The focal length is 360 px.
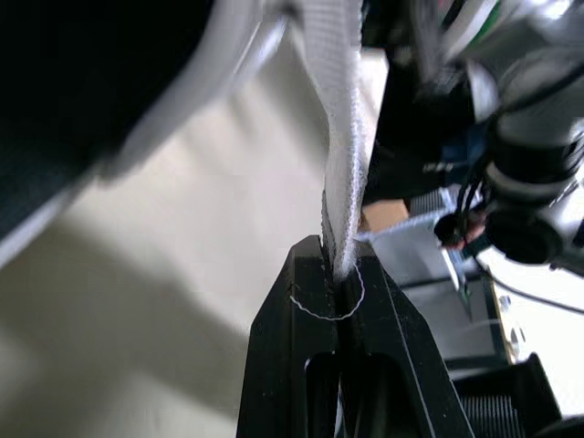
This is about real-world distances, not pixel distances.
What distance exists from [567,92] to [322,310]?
23.2cm

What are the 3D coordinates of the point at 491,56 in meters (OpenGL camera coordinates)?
(0.119, 0.099, -0.214)

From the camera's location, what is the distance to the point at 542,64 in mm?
207

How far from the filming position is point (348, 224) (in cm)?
6.8

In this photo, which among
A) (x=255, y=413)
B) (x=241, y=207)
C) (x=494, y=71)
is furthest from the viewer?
(x=494, y=71)

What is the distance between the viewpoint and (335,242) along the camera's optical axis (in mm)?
73

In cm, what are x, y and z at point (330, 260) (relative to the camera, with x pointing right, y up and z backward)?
(0.8, -0.9, -7.5)

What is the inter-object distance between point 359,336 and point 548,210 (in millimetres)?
277

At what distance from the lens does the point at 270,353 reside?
61mm

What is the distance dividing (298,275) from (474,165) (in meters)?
0.279

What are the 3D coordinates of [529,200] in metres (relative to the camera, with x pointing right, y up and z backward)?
(0.178, 0.015, -0.268)

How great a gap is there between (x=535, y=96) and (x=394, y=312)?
0.218 metres

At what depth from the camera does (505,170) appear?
0.264m

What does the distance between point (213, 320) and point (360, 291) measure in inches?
2.31

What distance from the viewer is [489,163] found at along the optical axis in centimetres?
27.8

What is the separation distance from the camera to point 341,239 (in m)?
0.070

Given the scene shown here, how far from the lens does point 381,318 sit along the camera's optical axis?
0.209 feet

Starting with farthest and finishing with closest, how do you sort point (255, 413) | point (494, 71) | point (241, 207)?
1. point (494, 71)
2. point (241, 207)
3. point (255, 413)

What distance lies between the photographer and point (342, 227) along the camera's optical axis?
2.72 inches

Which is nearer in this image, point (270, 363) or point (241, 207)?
point (270, 363)

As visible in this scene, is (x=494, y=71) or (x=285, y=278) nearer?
(x=285, y=278)

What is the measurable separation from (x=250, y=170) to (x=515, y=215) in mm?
230
